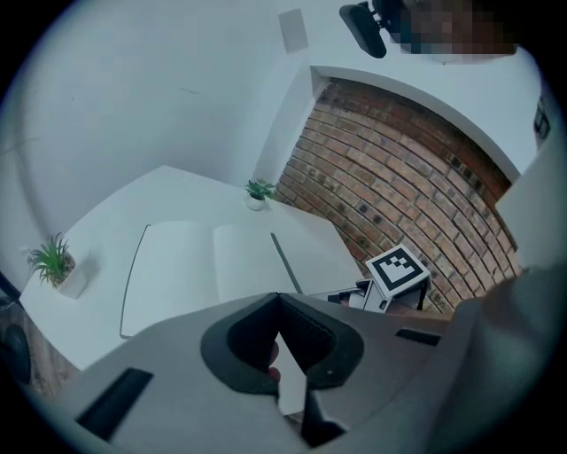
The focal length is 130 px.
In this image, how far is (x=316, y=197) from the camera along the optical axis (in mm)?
688

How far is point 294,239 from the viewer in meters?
0.398

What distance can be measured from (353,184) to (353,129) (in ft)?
0.881

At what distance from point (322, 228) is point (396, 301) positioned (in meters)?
0.439

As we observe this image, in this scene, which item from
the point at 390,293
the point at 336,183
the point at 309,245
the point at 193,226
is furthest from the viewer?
the point at 336,183

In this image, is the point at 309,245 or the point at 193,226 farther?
the point at 309,245

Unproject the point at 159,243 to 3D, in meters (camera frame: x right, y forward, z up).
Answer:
(-0.224, 0.196, -0.032)

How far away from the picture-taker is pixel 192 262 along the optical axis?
20.5cm

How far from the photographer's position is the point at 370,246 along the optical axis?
0.547 meters

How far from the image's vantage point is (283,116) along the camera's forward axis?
55.8cm

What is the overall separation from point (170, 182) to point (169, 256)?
30.1 centimetres

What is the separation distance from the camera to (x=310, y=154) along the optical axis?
2.192 feet

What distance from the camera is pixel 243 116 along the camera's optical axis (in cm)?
54.9

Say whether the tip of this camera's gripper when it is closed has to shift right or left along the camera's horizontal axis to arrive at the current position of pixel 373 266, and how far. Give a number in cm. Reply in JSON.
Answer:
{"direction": "right", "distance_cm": 11.5}

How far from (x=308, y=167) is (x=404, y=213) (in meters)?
0.514

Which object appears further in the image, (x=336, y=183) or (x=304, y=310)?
(x=336, y=183)

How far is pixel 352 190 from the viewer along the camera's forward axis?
56.6cm

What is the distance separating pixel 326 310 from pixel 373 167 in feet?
2.094

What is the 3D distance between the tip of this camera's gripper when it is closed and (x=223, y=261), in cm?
17.4

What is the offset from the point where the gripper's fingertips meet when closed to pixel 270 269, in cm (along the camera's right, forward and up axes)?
(-3.0, 16.3, -3.7)

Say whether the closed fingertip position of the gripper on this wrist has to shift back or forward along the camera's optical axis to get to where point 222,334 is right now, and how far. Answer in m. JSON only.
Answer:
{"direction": "back", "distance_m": 0.061}

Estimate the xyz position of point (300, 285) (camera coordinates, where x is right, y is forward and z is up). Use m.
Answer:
(0.043, 0.277, -0.129)

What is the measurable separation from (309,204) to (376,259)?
58.7 centimetres

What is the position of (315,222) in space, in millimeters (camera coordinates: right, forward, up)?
(149, 566, 18)

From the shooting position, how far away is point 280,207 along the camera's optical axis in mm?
524

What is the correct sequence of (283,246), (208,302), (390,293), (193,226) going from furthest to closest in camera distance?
(283,246), (193,226), (208,302), (390,293)

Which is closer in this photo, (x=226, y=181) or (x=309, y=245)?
(x=309, y=245)
